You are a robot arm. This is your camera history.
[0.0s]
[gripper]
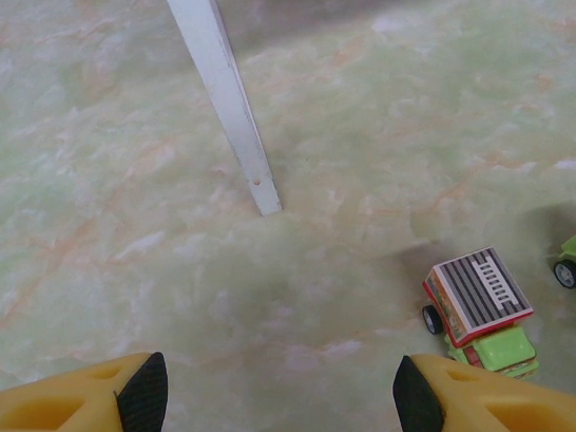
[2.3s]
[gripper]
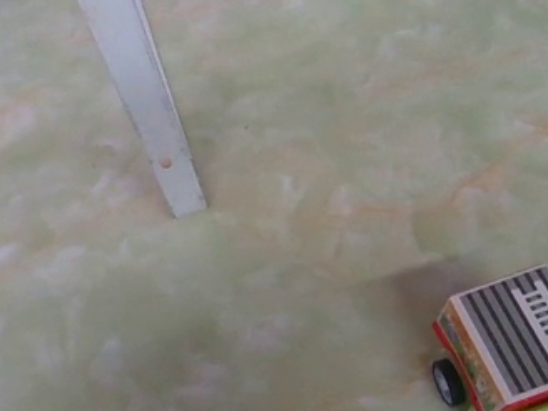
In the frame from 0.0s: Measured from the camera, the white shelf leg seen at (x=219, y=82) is 5.7 in away.
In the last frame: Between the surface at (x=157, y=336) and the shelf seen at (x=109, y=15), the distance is 4.0 in.
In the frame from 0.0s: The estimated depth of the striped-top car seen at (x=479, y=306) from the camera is 6.1 in.
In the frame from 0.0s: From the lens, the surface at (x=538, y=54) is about 10.0 in away.
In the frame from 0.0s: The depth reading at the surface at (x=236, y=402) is 7.3 in.
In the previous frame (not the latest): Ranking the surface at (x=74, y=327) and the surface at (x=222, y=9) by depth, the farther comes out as the surface at (x=222, y=9).
